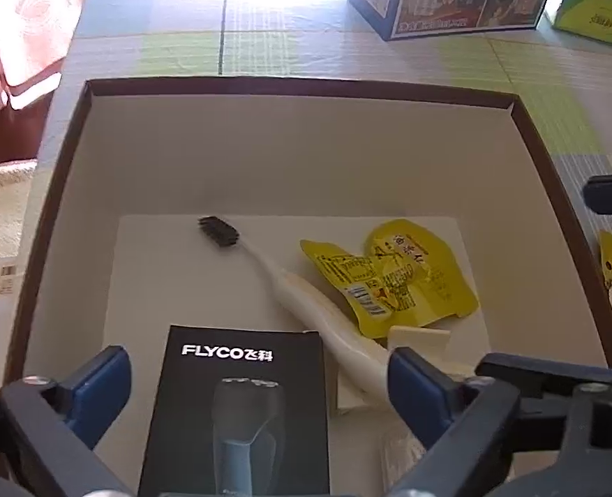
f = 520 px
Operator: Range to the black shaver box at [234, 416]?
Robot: 0.219 m
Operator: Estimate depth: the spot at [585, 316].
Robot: 0.216 m
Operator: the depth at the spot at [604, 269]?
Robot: 0.354 m
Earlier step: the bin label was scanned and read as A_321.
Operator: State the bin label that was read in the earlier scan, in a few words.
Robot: The label was A_321.
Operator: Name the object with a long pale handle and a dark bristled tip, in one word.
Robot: Toothbrush
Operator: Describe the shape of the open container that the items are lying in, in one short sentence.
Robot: It is a rectangular, open-topped box with raised sides.
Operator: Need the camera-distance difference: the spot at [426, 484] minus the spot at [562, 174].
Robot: -0.349 m
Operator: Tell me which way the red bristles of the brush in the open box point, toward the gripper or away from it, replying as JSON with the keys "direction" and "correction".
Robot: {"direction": "away from the gripper", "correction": "the bristles are black, not red"}
